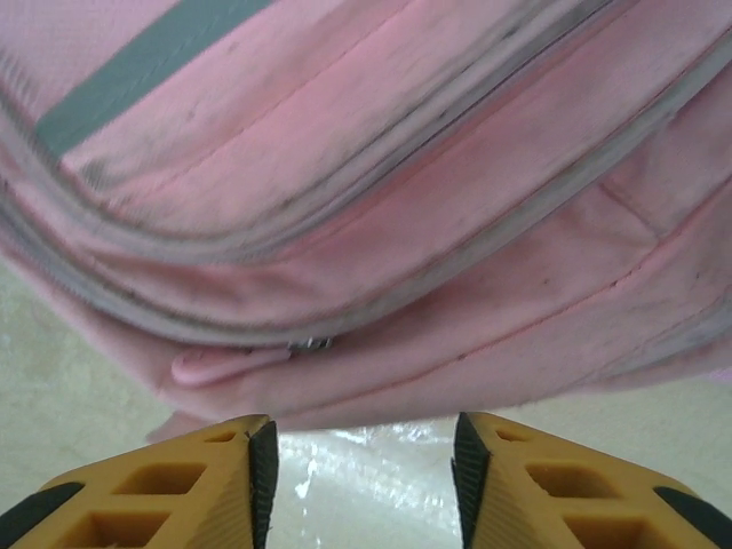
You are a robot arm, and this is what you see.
Guess how far the spot at pixel [669, 423] is from the lens.
About 0.172m.
Tell me how far into the scene the spot at pixel [34, 333] sits, measured from the camera.
About 0.243m.
Would you say the spot at pixel [128, 391] or the spot at pixel [643, 410] is farther from the camera?
The spot at pixel [128, 391].
If I'm looking through this camera, how far away is the spot at pixel [498, 474]?
About 0.067m.
